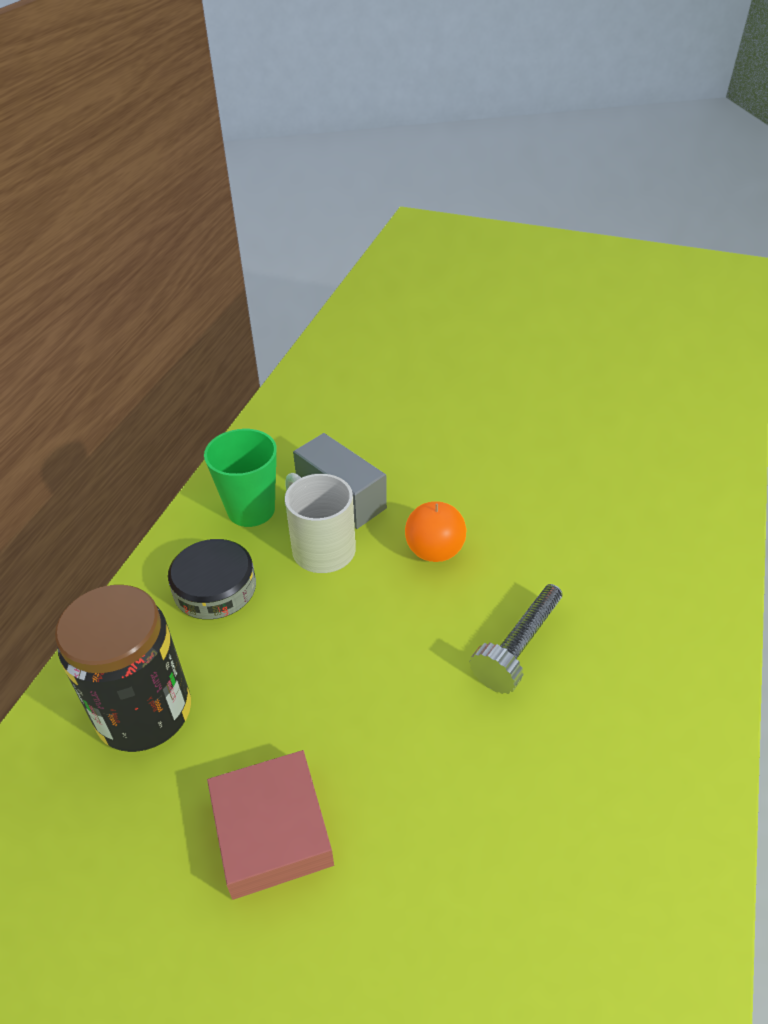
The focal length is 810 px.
> please estimate depth for the box at (269, 824)
62.4 cm
> Compute the depth of point (305, 472) in camera coordinates.
90.9 cm
> Give me the depth of point (241, 511).
87.5 cm
> At what distance from the camera does the cup at (249, 488) appear?
84.6 cm
> how about the can at (212, 579), is it farther than 100 cm from the camera
Reply YES or NO.
NO
> How far is the jar at (124, 667) from where the picture was taken?
62.4 cm
> What's the z-distance of point (265, 518) from the camera?
89.7 cm
